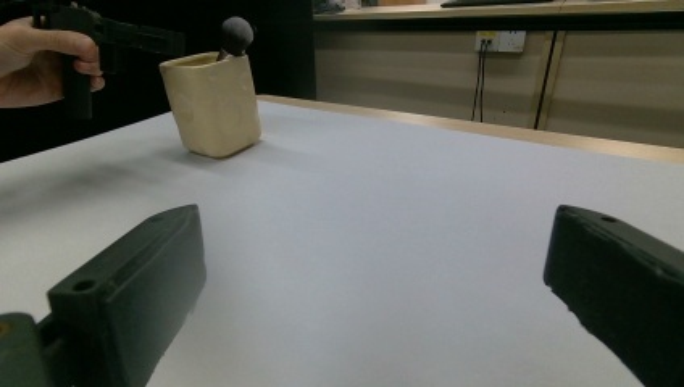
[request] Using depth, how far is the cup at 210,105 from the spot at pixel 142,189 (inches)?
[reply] 4.5 inches.
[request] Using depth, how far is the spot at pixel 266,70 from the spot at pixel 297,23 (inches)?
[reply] 9.4 inches.
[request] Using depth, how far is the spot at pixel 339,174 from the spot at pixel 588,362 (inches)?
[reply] 9.8 inches.
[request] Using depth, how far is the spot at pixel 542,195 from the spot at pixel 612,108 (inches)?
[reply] 49.6 inches.
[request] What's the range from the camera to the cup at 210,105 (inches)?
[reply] 15.2 inches.
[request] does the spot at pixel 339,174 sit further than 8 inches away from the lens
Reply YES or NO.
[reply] YES.
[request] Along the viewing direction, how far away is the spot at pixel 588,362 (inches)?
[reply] 6.7 inches.
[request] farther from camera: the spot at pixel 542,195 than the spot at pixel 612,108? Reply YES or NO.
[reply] NO.
